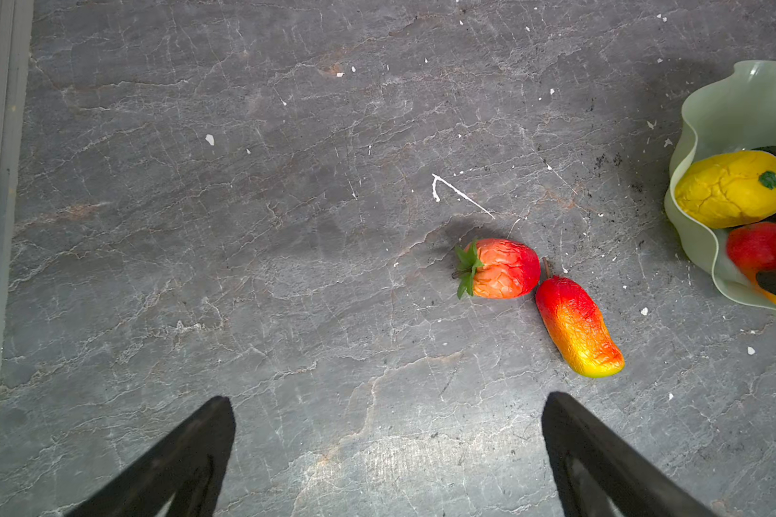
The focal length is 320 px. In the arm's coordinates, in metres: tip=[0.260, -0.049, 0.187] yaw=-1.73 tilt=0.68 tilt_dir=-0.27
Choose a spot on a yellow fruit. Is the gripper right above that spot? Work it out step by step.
Yellow fruit: at (734, 188)
Going straight down, the gripper lands at: (365, 348)
Offset right in the image ~ 0.311 m
Offset up in the image ~ 0.123 m
Image right, in the arm's axes = (cos(yaw), sin(yaw)) = (cos(-1.73), sin(-1.73)) = (-0.159, -0.987)
Image up, in the arm's axes = (-sin(yaw), cos(yaw)) = (0.987, -0.159)
Move = offset right * image right + offset up * image up = 0.311 * (-0.159, -0.987) + 0.123 * (0.987, -0.159) = (0.072, -0.327) m
New position = tip + move = (0.260, -0.049) + (0.072, -0.327) = (0.332, -0.376) m
Distance to move = sqrt(0.072**2 + (-0.327)**2) = 0.335 m
Lined up (within 0.02 m)? 0.335 >= 0.02, so no
